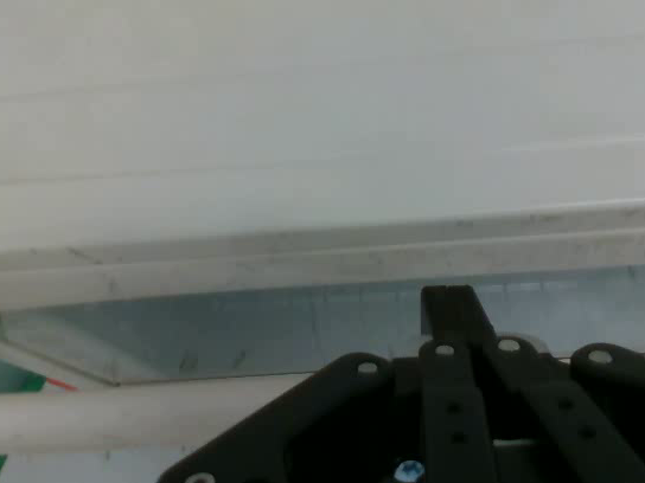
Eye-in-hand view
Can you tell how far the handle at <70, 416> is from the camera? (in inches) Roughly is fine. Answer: Around 9 inches
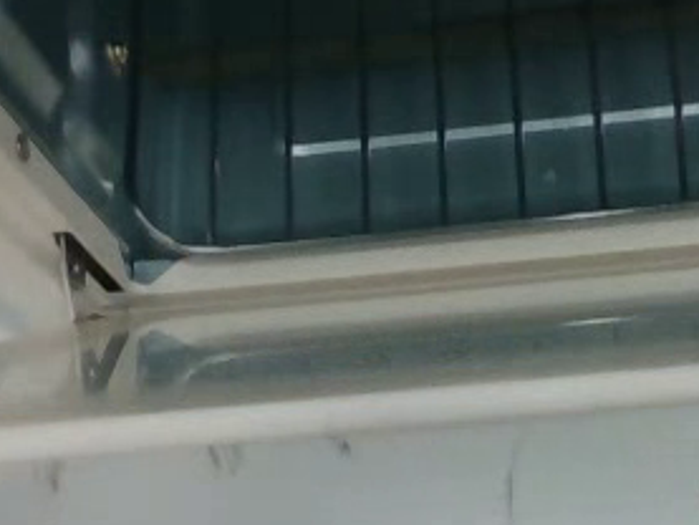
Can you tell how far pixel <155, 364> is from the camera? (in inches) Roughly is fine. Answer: Around 18 inches
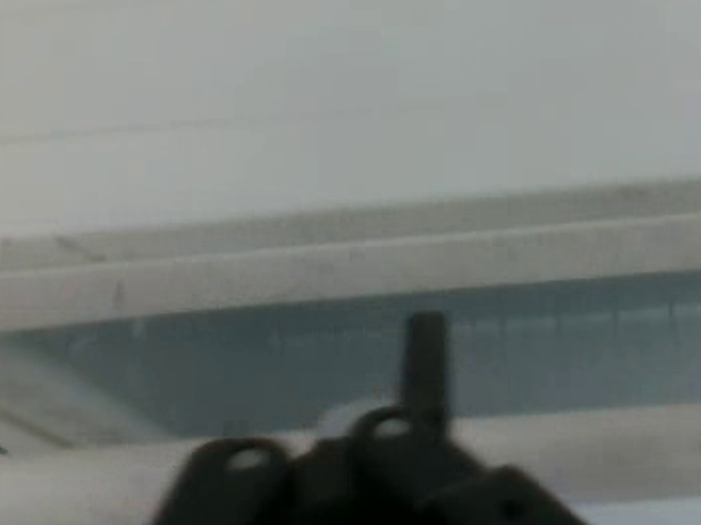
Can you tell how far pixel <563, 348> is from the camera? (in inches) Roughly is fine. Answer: Around 21 inches
